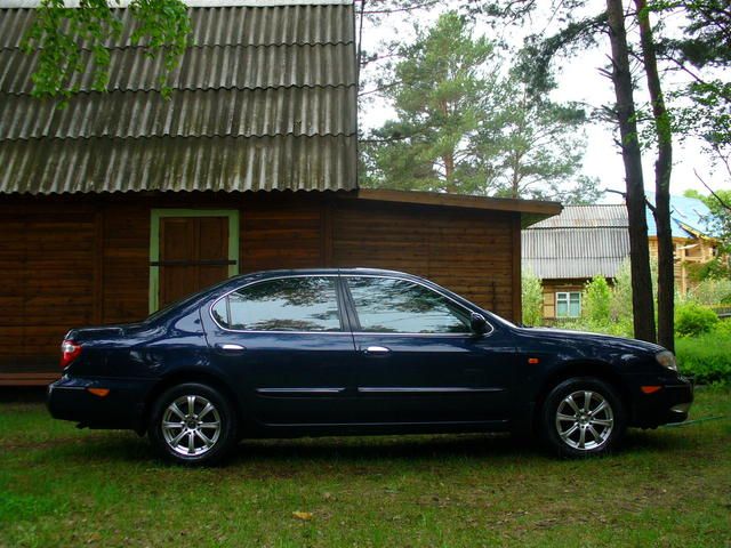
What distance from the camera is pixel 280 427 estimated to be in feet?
21.6

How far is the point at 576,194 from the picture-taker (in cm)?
4609

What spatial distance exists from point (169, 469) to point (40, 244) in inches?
245

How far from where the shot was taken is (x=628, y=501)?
17.9ft

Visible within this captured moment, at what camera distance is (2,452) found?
7445 mm

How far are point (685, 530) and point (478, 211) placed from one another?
736cm

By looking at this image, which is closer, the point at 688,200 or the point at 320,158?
the point at 320,158

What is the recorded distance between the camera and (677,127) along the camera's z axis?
8328mm

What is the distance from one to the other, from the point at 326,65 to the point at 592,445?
7.64 meters

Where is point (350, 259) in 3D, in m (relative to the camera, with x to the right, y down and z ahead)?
(-0.22, -0.21, 11.57)

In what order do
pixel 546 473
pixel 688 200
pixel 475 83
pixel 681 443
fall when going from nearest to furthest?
1. pixel 546 473
2. pixel 681 443
3. pixel 475 83
4. pixel 688 200

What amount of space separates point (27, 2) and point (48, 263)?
5.31 metres

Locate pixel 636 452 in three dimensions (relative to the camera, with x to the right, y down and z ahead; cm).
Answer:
(237, 156, 699)

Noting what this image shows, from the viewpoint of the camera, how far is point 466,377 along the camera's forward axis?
22.0ft

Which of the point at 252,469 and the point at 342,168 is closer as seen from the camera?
the point at 252,469

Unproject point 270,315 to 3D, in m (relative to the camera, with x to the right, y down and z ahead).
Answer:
(-0.81, 0.35, 6.81)

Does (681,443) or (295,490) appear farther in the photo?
(681,443)

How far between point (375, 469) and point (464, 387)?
1.00m

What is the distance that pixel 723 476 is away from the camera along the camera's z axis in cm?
617

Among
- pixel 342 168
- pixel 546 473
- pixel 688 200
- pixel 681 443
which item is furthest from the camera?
pixel 688 200

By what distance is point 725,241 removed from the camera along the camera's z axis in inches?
502

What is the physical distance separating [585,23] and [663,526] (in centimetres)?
1058

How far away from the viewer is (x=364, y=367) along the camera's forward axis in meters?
6.63
